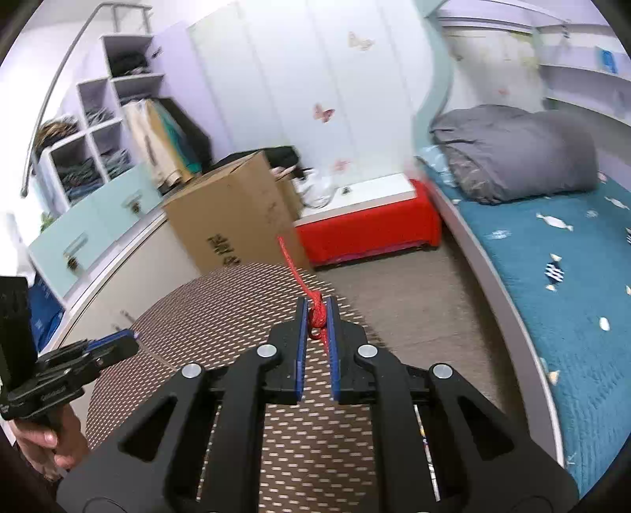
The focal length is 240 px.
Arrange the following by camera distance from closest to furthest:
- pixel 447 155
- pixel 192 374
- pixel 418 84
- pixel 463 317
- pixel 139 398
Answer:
pixel 192 374 → pixel 139 398 → pixel 463 317 → pixel 447 155 → pixel 418 84

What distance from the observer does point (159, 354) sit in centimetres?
33.2

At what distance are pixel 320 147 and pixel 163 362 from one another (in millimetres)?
1402

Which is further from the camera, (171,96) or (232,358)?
(171,96)

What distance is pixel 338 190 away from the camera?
1.506m

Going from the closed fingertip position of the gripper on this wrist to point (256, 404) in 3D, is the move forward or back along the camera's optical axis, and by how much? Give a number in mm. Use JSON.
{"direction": "back", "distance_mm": 71}

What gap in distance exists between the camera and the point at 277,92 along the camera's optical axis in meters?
1.250

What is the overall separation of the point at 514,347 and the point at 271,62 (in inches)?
68.00

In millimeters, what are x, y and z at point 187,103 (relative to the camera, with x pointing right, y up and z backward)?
(-838, 911, -1219)

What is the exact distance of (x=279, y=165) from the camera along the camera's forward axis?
128.2cm

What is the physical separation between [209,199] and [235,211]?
120mm

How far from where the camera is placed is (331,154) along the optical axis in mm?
1451

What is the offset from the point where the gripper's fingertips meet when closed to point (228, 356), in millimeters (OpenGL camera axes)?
(-123, -120, -166)

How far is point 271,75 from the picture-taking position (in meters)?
1.187

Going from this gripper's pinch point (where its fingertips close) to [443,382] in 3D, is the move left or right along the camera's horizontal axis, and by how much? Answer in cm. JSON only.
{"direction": "right", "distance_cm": 4.0}

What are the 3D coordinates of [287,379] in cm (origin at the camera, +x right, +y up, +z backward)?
(-1.0, -4.5, -7.2)

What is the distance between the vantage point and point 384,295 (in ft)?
3.956

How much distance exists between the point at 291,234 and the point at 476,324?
99.3 cm

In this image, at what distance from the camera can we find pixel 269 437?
185 millimetres

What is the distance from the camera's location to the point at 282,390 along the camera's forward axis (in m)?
0.067

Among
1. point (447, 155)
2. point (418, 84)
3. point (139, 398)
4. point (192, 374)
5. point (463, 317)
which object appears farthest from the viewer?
point (418, 84)

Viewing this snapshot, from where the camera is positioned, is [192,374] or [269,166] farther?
[269,166]

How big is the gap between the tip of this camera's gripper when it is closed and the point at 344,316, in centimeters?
17.9

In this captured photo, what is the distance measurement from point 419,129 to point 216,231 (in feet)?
4.103

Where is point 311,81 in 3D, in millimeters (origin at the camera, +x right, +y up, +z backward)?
(-35, 949, -1200)

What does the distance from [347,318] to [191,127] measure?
57.41 inches
